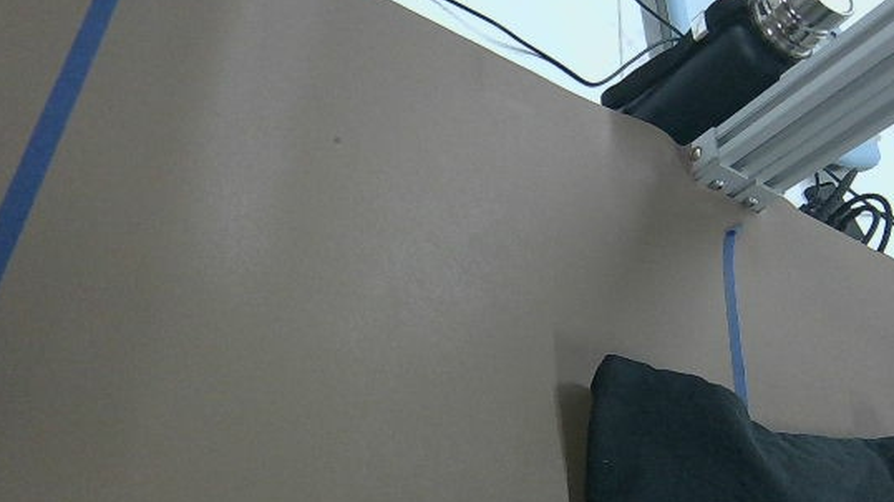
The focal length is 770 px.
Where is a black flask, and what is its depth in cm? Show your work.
Pixel: (735, 50)
Edge pixels: (700, 15), (761, 92)
Span in pixels = √((761 - 700)² + (92 - 15)²) = 98 px
Actual span ≈ 6.4 cm
Distance = focal length · actual span / span in pixels = 770 · 6.4 / 98 = 50.3 cm
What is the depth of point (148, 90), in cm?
35.2
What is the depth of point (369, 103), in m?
0.416
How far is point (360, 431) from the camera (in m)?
0.340
